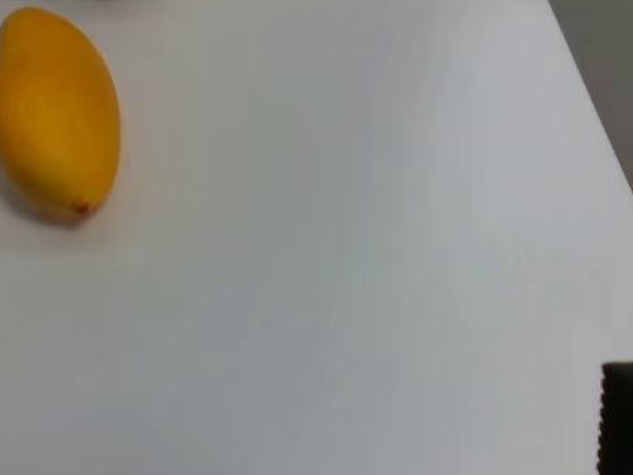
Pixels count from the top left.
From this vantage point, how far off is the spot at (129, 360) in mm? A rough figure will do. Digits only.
366
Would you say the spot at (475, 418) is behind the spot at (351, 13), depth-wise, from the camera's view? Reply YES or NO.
NO.
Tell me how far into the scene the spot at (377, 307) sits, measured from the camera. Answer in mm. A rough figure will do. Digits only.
380
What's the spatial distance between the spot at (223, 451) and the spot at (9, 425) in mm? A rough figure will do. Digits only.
88
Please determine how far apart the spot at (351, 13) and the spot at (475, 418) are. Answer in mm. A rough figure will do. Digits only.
265
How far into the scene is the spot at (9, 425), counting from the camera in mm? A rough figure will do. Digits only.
349
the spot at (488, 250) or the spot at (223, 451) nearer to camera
spot at (223, 451)
